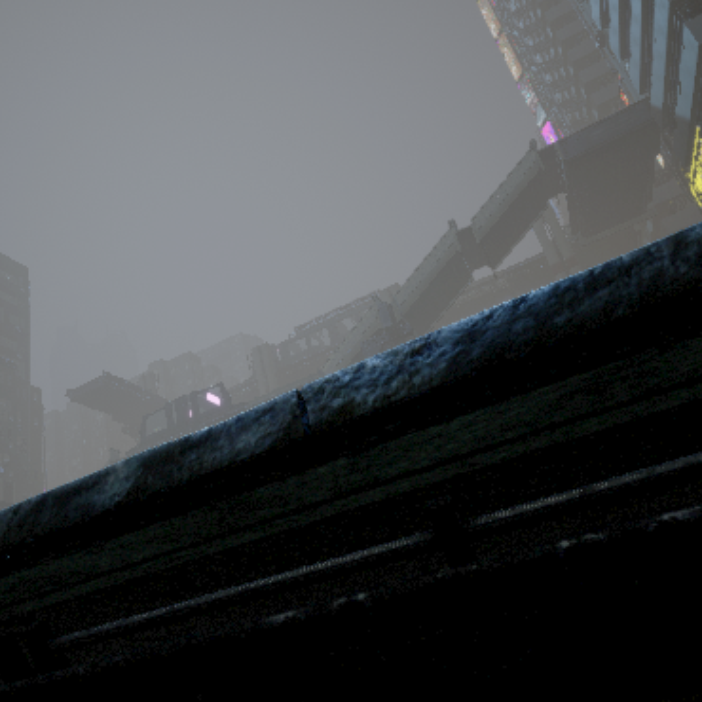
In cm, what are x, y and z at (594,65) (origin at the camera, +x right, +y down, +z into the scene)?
(2247, -2623, 6186)

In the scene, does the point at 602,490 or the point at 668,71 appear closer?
the point at 602,490

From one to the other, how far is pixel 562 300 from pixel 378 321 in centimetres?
4095

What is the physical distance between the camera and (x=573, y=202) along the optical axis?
47400 mm

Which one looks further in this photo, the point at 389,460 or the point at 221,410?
the point at 221,410

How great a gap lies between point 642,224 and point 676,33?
31.8 m

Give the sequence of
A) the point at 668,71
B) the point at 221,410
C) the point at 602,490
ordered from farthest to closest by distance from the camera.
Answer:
the point at 221,410, the point at 668,71, the point at 602,490

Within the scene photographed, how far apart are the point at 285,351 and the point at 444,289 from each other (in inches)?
1050

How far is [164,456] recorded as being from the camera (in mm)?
1418

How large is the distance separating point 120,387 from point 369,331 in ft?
99.9

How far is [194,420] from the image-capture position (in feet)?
150

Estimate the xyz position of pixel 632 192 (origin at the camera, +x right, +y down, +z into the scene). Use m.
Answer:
(20.02, -11.02, 46.96)

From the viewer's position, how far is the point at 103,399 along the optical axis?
60.4 m

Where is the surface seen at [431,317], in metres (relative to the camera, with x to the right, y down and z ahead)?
(5.72, -2.13, 45.48)

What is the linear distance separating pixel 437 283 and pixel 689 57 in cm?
1801

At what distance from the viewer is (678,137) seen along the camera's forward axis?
36.5 m

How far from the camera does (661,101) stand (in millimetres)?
36953

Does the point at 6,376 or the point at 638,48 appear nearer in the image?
the point at 638,48

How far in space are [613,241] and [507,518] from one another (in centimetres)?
6145

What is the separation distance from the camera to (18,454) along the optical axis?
192 ft

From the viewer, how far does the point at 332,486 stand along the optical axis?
6.66 ft

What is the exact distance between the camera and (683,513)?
172cm

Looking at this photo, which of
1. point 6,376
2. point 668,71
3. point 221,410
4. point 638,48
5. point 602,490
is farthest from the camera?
point 6,376
